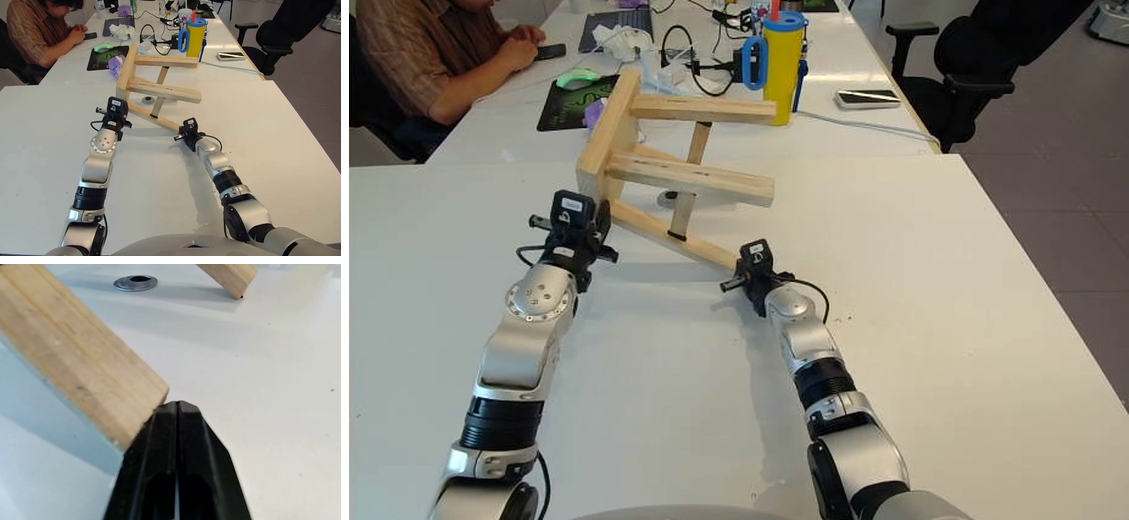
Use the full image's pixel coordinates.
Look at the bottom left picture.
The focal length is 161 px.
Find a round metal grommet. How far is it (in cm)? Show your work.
Pixel: (136, 283)
Opposite edges: (113, 283), (157, 283)
Apparent size = 157 - 113 = 44 px
True size ≈ 6.4 cm
Distance = focal length * true size / apparent size = 161 * 6.4 / 44 = 23.4 cm
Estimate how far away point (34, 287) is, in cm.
8.9
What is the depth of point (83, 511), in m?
0.067
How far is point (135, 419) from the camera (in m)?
0.080
